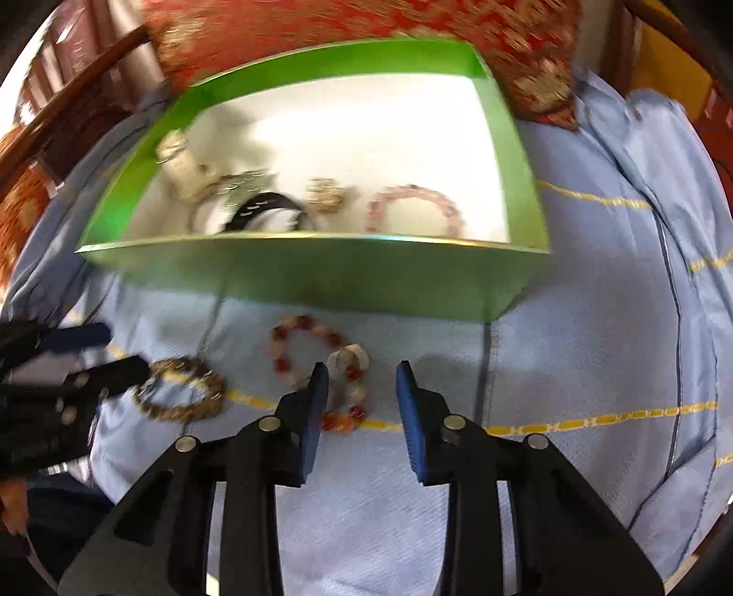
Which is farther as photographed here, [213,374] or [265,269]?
[213,374]

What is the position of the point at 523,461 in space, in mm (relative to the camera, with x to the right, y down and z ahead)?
(44, 45, 59)

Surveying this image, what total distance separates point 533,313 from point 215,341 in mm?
187

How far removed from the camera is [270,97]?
0.215 meters

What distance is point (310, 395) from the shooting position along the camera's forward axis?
3.71 inches

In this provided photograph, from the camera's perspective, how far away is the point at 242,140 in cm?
23.5

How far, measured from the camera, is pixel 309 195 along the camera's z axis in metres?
0.186

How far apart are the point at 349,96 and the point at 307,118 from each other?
0.046 m

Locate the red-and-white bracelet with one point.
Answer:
(352, 373)

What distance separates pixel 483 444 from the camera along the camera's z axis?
66 millimetres

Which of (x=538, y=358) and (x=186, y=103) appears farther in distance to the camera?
(x=186, y=103)

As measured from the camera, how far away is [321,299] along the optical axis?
0.139m

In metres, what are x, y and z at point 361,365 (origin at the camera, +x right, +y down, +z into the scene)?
(0.000, 0.033, 0.139)

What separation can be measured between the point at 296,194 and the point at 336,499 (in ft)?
0.631

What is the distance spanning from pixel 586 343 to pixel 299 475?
153mm

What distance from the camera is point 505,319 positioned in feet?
0.441

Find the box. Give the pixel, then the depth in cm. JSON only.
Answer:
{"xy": [320, 271], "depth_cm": 10.8}

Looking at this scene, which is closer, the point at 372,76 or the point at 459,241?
the point at 459,241

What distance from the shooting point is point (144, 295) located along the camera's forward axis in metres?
0.182
